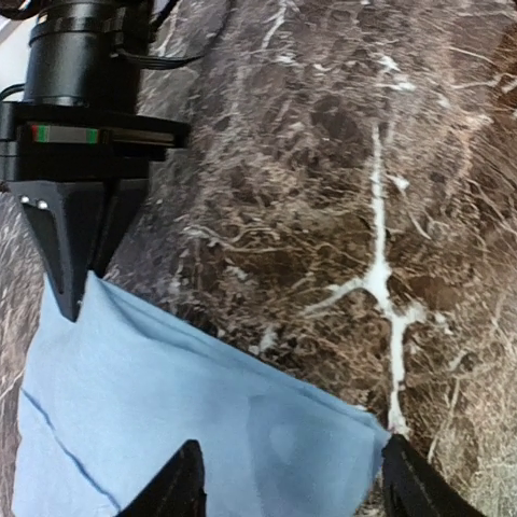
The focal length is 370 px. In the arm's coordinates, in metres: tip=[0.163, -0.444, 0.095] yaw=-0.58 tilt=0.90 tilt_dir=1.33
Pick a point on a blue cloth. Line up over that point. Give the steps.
Blue cloth: at (243, 408)
Where the gripper would land: (357, 436)
Error right in the picture ≈ -0.048 m
Error up in the picture ≈ 0.014 m
Picture right, in the arm's axes = (cos(yaw), sin(yaw)) = (cos(-0.58), sin(-0.58)) = (0.836, -0.548)
Picture up, in the arm's axes = (-sin(yaw), cos(yaw)) = (0.548, 0.836)
Move = error right × picture right + error up × picture up = -0.048 × (0.836, -0.548) + 0.014 × (0.548, 0.836) = (-0.032, 0.038) m
New position = tip + move = (0.163, -0.444) + (-0.032, 0.038) = (0.131, -0.406) m
Distance to move = √((-0.032)² + 0.038²) = 0.050 m
Lined up to begin with (within 0.02 m)? 0.050 ≥ 0.02, so no
